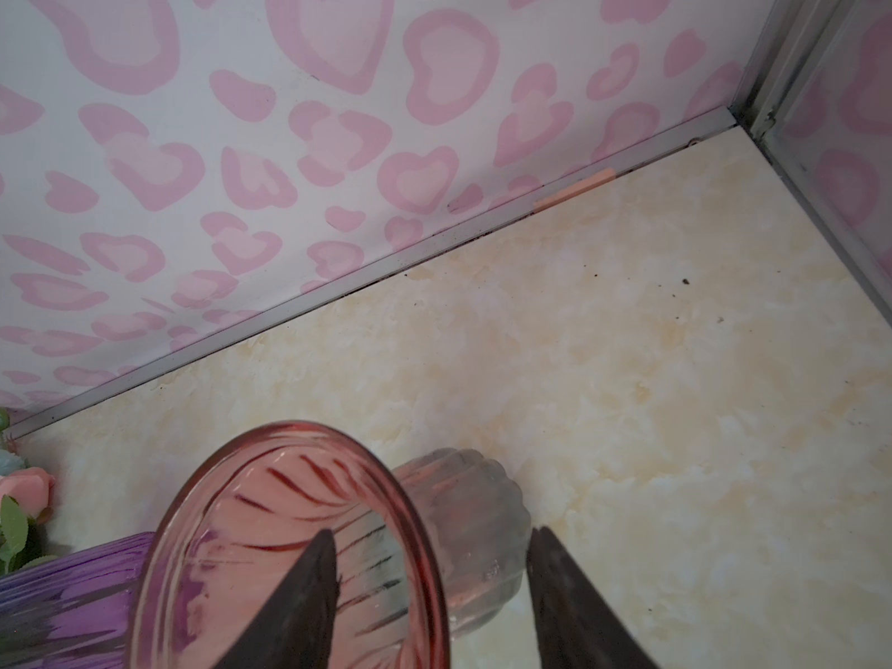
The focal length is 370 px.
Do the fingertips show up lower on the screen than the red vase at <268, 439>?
yes

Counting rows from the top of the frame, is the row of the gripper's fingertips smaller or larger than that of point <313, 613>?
smaller

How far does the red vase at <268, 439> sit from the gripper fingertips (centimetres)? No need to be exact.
6

